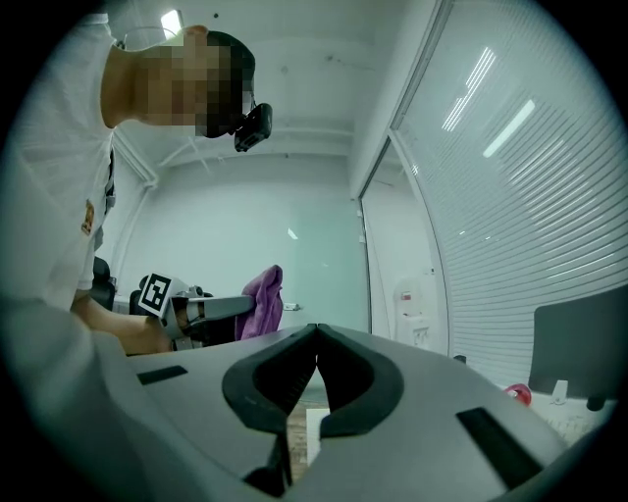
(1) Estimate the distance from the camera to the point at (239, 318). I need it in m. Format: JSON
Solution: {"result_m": 0.20}
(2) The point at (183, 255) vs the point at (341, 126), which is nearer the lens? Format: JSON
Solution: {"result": "point at (183, 255)"}
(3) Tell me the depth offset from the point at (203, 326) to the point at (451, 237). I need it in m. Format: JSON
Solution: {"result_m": 0.35}
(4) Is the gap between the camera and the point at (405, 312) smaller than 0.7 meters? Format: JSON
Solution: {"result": false}
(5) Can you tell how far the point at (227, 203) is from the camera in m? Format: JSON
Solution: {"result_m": 1.83}
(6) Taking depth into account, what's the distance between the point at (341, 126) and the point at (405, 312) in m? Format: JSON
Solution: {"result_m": 2.84}
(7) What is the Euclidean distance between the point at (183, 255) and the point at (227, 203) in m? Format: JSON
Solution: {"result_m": 0.91}
